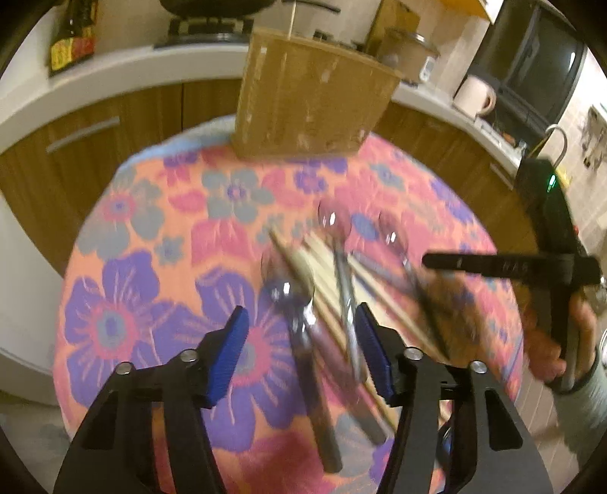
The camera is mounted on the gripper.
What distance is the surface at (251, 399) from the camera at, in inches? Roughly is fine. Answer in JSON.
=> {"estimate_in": 5}
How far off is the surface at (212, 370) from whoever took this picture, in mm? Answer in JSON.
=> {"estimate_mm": 67}
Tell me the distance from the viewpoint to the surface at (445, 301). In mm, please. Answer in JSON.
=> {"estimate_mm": 216}
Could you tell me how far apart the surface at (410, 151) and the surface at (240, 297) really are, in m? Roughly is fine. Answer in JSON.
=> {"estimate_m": 0.84}
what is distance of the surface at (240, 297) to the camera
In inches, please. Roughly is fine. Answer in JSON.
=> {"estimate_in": 6}
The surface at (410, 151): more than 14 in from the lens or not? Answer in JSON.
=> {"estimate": true}
